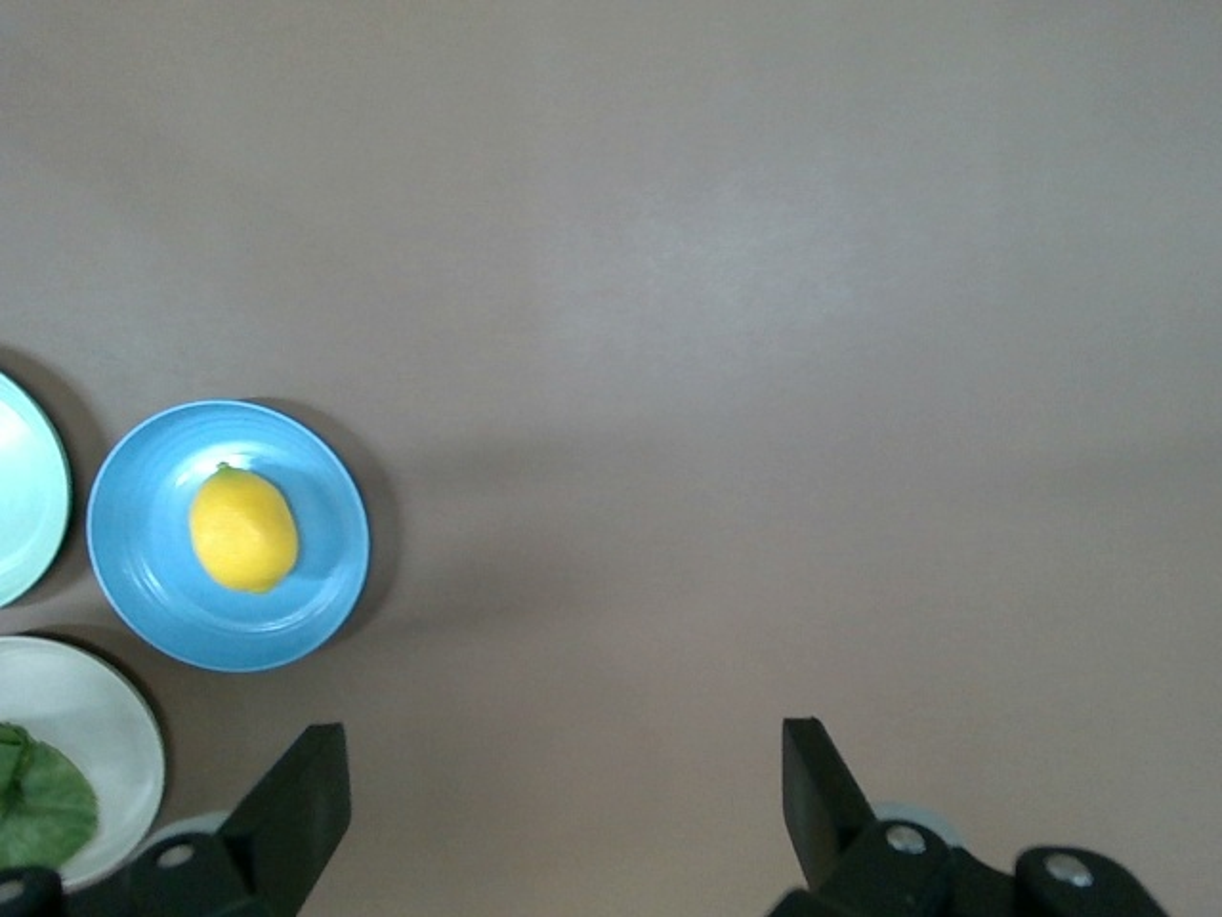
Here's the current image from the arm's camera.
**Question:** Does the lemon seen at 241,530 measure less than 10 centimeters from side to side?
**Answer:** yes

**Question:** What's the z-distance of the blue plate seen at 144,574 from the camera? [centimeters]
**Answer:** 53.8

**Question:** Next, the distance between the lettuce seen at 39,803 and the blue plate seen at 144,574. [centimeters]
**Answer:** 19.8

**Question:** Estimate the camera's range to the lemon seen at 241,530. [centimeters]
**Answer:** 48.2

